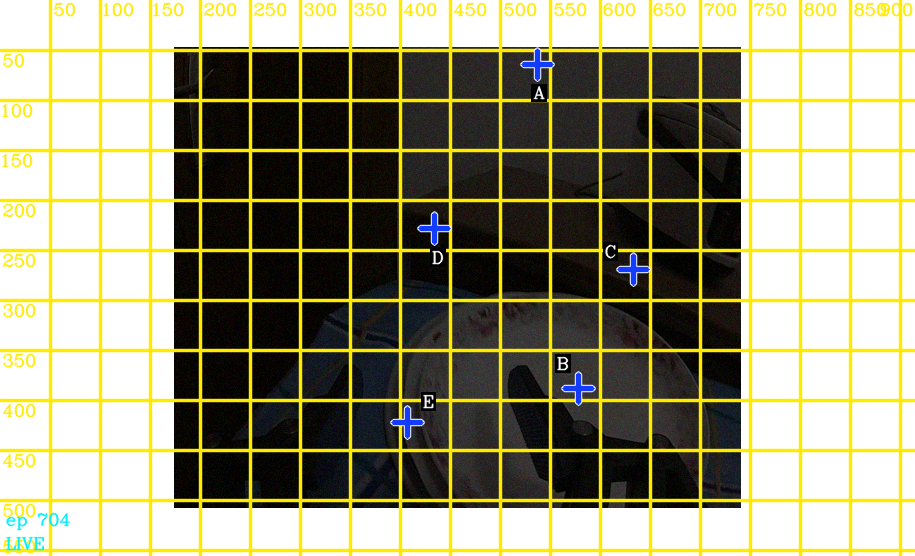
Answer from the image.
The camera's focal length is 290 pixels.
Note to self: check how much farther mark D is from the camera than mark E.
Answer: 17.8 cm
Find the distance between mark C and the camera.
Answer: 25.1 cm
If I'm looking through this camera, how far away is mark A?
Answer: 47.0 cm
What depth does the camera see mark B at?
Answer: 16.5 cm
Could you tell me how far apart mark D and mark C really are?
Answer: 21.2 cm
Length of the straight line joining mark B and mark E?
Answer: 11.4 cm
